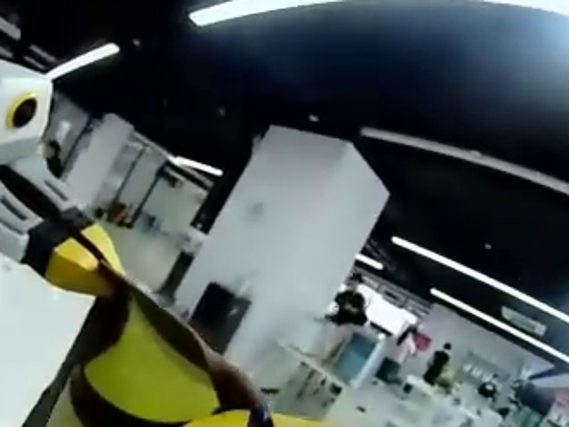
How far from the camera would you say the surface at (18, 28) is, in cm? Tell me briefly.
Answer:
Somewhere near 436 cm.
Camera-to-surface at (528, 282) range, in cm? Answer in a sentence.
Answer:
The depth is 393 cm.
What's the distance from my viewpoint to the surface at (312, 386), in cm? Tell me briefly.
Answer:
410 cm or so.
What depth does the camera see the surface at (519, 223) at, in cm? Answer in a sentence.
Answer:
The depth is 302 cm.
